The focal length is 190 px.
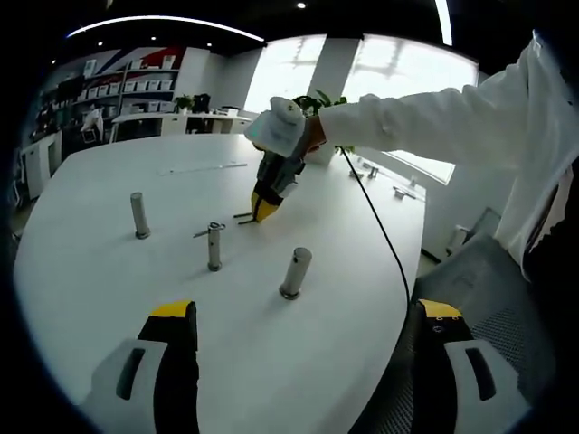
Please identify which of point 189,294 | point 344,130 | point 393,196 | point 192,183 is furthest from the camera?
point 393,196

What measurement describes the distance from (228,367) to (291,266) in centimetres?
12.2

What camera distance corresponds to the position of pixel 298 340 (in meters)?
0.170

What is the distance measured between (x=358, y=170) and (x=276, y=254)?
1.007 metres

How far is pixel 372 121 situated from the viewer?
0.760 feet

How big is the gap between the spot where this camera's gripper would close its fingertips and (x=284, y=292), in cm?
10.5

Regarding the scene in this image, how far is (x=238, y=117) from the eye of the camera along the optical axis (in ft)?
9.141

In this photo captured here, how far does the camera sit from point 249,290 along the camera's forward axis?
207 millimetres

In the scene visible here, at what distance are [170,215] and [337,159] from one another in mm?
1124

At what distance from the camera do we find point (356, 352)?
0.169 metres

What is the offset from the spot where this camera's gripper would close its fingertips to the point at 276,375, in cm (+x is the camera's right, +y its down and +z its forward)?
(-2.7, 8.1, 1.4)

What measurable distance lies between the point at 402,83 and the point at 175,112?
11.457ft

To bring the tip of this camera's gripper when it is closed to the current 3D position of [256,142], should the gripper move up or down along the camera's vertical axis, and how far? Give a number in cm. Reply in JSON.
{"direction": "up", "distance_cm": 15.9}

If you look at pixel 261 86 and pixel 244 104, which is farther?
pixel 244 104

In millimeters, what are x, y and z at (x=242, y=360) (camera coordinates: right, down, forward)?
(-54, 127, 134)

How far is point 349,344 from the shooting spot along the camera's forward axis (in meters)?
0.177

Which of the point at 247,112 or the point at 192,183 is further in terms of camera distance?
the point at 247,112

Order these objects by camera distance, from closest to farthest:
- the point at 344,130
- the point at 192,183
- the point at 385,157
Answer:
the point at 344,130
the point at 192,183
the point at 385,157

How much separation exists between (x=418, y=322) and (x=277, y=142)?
9.18 inches

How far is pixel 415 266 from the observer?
35.2 centimetres

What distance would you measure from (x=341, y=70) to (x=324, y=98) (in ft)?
7.174

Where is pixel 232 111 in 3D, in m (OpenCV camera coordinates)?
(-1.348, -2.128, 3.117)

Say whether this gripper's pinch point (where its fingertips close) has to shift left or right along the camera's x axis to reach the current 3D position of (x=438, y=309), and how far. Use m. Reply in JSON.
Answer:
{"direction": "right", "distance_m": 0.075}

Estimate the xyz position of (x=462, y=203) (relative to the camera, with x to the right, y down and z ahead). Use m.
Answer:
(1.975, -0.209, 1.735)

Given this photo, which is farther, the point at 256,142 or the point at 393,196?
the point at 393,196

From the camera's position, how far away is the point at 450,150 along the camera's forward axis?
0.211m

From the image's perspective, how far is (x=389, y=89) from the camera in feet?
6.254
